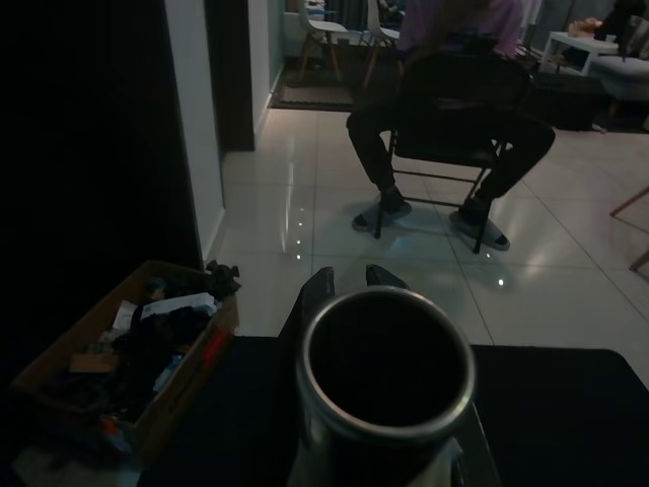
measured depth of the point at (198,318):
89 cm
camera range to the point at (218,193):
133 cm
depth at the point at (389,194):
143 cm
additional distance the point at (364,229) beyond the point at (177,117):
55 cm
depth at the point at (473,320):
115 cm
lens-to-point at (457,22) distance:
124 cm
true distance the point at (457,22) to the point at (389,194):
57 cm
